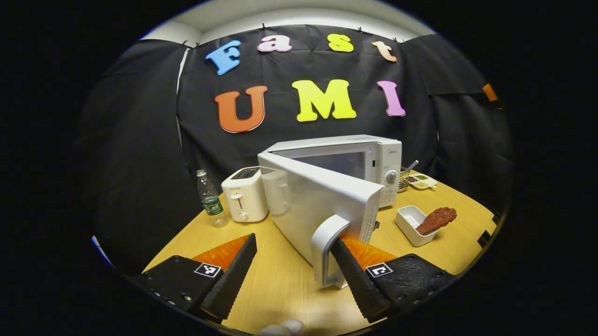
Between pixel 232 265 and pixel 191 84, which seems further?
pixel 191 84

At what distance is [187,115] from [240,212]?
715mm

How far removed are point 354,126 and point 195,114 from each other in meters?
0.92

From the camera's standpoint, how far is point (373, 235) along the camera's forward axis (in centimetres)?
30.9

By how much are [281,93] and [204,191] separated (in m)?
0.67

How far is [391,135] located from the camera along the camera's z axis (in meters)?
0.76

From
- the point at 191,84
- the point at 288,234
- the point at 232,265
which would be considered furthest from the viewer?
the point at 191,84

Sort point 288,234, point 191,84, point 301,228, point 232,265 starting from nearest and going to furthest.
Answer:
point 232,265
point 301,228
point 288,234
point 191,84

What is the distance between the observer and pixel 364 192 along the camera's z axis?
0.12m

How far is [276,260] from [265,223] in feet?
0.56

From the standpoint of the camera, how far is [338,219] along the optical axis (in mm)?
134

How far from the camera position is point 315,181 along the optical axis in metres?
0.16

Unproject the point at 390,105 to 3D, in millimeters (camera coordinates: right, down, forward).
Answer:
(578, -451, 715)

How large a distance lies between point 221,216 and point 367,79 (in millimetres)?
1103

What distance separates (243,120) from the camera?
0.73 metres

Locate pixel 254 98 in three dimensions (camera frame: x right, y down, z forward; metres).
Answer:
(-0.232, -0.442, 0.705)

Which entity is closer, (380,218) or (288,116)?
(380,218)

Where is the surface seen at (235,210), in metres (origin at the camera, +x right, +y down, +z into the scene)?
(-0.193, 0.145, 0.427)

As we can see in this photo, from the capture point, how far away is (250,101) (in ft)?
2.32

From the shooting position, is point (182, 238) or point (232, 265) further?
point (182, 238)

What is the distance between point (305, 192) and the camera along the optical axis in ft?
0.62

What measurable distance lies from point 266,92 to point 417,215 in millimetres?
910

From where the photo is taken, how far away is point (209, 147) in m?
0.72
